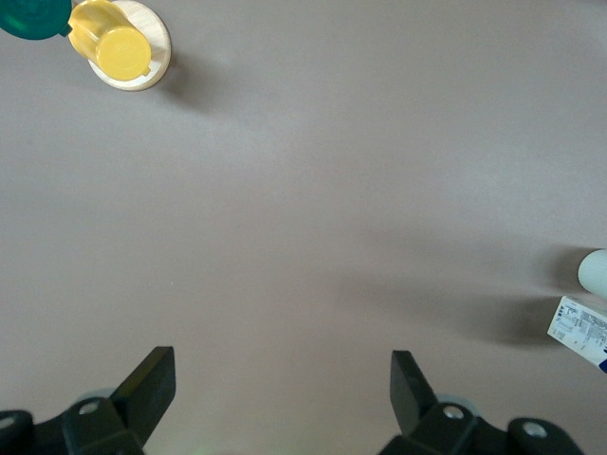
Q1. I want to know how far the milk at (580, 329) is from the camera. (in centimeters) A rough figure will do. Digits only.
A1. 57

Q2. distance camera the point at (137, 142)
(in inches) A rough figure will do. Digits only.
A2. 24

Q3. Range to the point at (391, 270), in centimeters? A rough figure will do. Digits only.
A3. 62

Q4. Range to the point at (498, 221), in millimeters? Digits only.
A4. 599

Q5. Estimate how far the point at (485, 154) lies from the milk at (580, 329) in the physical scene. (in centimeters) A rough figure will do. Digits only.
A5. 31

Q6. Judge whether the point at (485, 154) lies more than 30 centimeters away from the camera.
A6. yes

